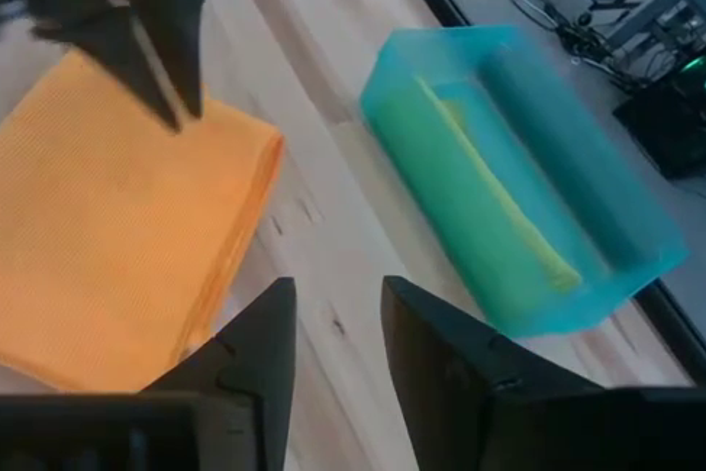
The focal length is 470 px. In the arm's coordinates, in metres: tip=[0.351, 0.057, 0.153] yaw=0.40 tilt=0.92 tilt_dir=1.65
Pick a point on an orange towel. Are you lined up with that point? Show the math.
Orange towel: at (57, 270)
Spot straight below the gripper: (193, 387)
Error right in the image: about -0.077 m
Error up in the image: about 0.054 m
Image right, in the arm's axes = (cos(yaw), sin(yaw)) = (cos(0.40), sin(0.40)) = (0.921, 0.389)
Image up, in the arm's axes = (-sin(yaw), cos(yaw)) = (-0.389, 0.921)
Move = error right * image right + error up * image up = -0.077 * (0.921, 0.389) + 0.054 * (-0.389, 0.921) = (-0.092, 0.020) m
New position = tip + move = (0.351, 0.057) + (-0.092, 0.020) = (0.259, 0.077) m
Length of the move = sqrt((-0.092)^2 + 0.020^2) = 0.094 m
Lined up (within 0.02 m)? 0.094 >= 0.02, so no
